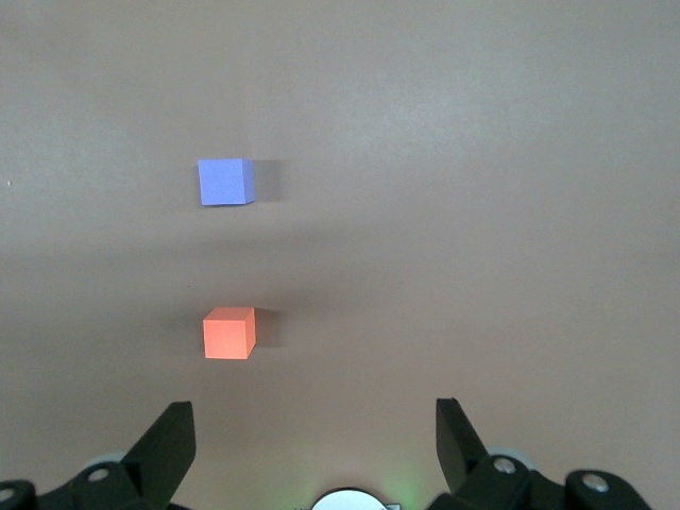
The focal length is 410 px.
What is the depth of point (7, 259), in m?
0.644
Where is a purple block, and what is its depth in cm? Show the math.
Location: (225, 180)
Edges: (226, 158), (226, 205)
Span in pixels = 205 − 158 = 47 px
Actual span ≈ 6.2 cm
Distance = focal length × actual span ÷ span in pixels = 410 × 6.2 ÷ 47 = 54.1 cm
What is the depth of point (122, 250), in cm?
63.7
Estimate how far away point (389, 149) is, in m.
0.592
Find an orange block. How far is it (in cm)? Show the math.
Location: (228, 333)
Edges: (203, 333), (255, 333)
Span in pixels = 255 − 203 = 52 px
Actual span ≈ 7.6 cm
Distance = focal length × actual span ÷ span in pixels = 410 × 7.6 ÷ 52 = 59.9 cm
